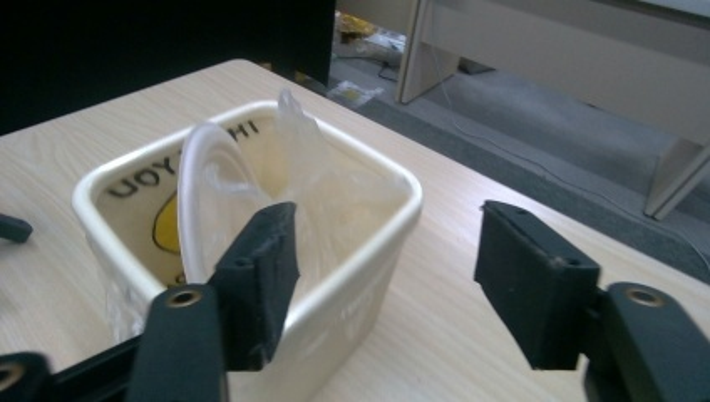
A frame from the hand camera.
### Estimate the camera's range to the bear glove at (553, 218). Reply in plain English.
This photo doesn't show any bear glove.

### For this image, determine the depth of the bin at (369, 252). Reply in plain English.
It's about 185 millimetres away.

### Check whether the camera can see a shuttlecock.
nope

